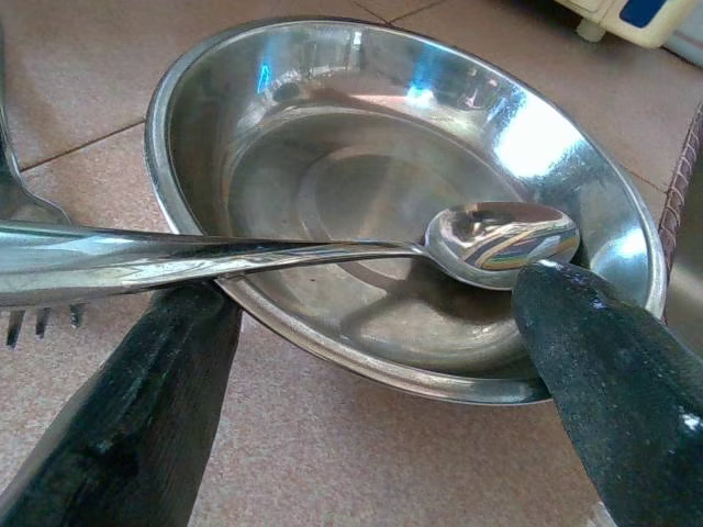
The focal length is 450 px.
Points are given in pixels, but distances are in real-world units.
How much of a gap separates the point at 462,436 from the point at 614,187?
0.360 feet

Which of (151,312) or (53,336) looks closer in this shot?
(151,312)

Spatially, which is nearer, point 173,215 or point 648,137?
point 173,215

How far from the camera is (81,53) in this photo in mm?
186

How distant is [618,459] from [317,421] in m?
0.08

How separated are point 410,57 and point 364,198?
0.07m

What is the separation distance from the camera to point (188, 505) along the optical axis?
0.07 metres

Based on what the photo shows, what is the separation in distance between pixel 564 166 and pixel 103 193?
177 mm

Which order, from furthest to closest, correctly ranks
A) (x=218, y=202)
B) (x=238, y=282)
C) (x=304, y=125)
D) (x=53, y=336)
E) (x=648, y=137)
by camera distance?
1. (x=648, y=137)
2. (x=304, y=125)
3. (x=218, y=202)
4. (x=53, y=336)
5. (x=238, y=282)

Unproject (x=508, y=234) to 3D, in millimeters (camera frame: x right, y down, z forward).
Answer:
(52, -9, 150)

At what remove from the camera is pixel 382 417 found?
130mm

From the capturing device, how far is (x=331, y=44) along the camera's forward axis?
0.18 meters

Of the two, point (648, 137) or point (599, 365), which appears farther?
point (648, 137)

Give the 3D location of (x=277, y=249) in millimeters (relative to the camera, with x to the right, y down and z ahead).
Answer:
(-17, -3, 96)

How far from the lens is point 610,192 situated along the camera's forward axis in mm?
167

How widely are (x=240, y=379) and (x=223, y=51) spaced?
0.347 feet

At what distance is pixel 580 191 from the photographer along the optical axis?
0.582 ft

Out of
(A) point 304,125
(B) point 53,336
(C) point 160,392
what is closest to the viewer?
(C) point 160,392

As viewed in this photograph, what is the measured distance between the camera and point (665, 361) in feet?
0.20

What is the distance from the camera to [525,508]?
0.404ft

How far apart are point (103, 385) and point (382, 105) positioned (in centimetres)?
16.9

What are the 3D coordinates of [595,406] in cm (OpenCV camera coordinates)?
(3.9, 2.4, 7.2)

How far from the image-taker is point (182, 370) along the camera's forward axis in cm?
6.6
